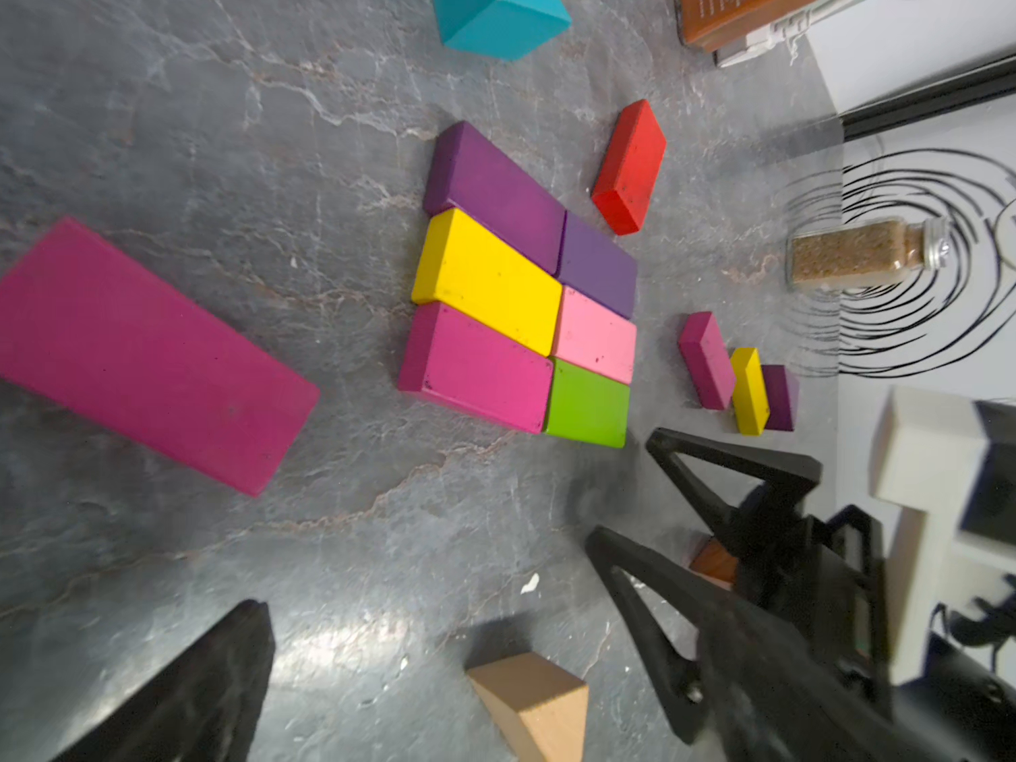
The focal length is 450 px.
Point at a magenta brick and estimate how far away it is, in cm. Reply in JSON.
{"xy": [700, 342], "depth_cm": 28.3}
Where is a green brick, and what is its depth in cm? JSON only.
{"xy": [588, 398], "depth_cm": 20.0}
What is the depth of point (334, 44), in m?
0.137
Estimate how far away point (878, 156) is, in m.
0.688
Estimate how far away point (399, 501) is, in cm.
15.1
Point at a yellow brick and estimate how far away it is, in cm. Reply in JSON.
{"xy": [471, 274], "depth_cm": 15.4}
